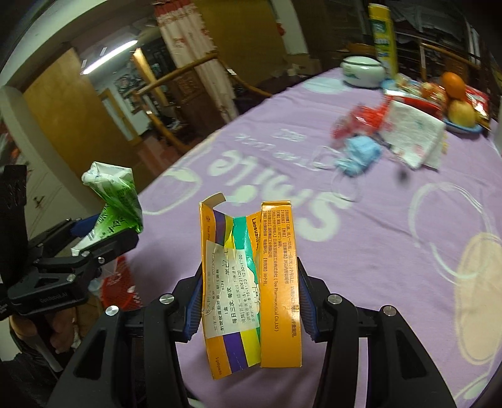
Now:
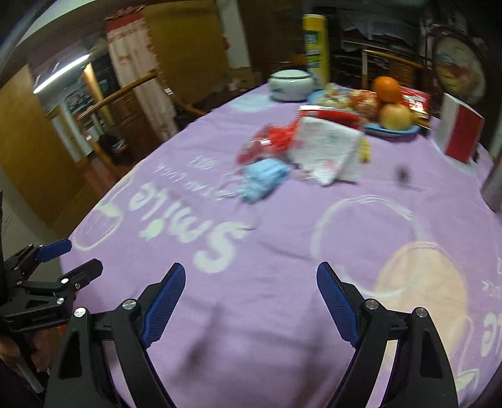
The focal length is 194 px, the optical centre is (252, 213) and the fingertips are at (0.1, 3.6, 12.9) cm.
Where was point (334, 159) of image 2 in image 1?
[421, 144]
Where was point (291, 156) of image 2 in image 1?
[383, 137]
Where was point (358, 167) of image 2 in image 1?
[440, 156]
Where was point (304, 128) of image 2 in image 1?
[394, 112]
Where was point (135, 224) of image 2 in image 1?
[219, 189]
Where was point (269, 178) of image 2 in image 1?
[367, 154]
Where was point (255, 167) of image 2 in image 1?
[354, 142]
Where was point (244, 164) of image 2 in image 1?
[343, 138]
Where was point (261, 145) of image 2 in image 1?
[357, 122]
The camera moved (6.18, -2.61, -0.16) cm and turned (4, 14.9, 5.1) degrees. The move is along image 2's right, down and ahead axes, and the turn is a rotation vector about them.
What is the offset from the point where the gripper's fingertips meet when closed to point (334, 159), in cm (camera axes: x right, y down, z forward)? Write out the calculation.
In image 1: (421, 144)
Lens distortion: too large to triangulate
Estimated depth: about 24.5 cm
Right of the camera: about 11.4 cm
Down from the camera: about -7.6 cm
From the fingertips = (right, down, depth) - fingertips = (11.4, -7.6, 24.5) - (0.1, 3.6, 12.9) = (11.3, -11.2, 11.6) cm
Between the fingers? no
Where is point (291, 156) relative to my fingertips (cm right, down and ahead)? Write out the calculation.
In image 1: (383, 137)
Lens distortion: too large to triangulate
Estimated depth: about 28.2 cm
Right of the camera: about 6.1 cm
Down from the camera: about -8.7 cm
From the fingertips = (right, down, depth) - fingertips = (6.1, -8.7, 28.2) - (0.1, 3.6, 12.9) = (6.0, -12.3, 15.3) cm
Between the fingers? no
